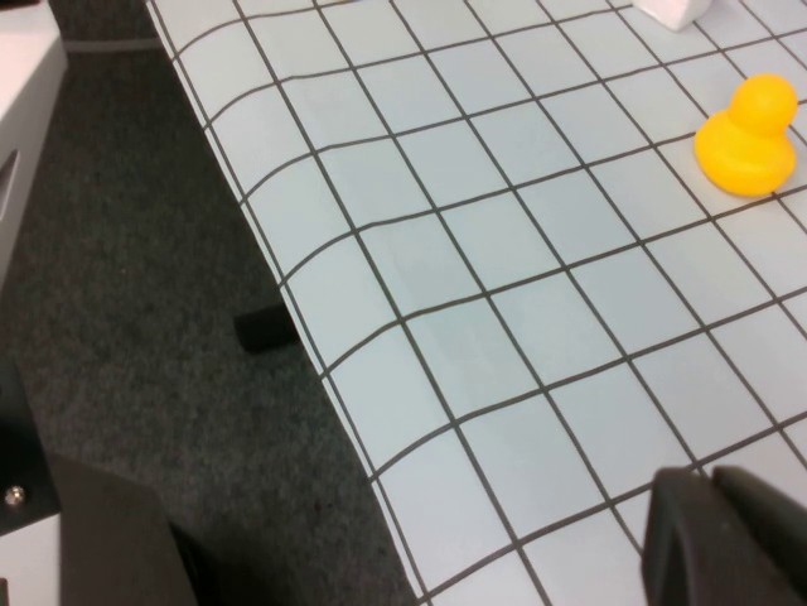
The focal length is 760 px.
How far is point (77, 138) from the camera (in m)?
1.194
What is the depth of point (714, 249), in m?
0.347
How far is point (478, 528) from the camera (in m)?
0.268
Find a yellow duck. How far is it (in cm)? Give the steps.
Pixel: (750, 138)
Edges: (725, 108), (792, 172)
Apparent span = √((792 - 725)² + (172 - 108)²) = 93 px
Physical span ≈ 4.2 cm
Depth = focal length × physical span / apparent span = 760 × 4.2 / 93 = 34.3 cm
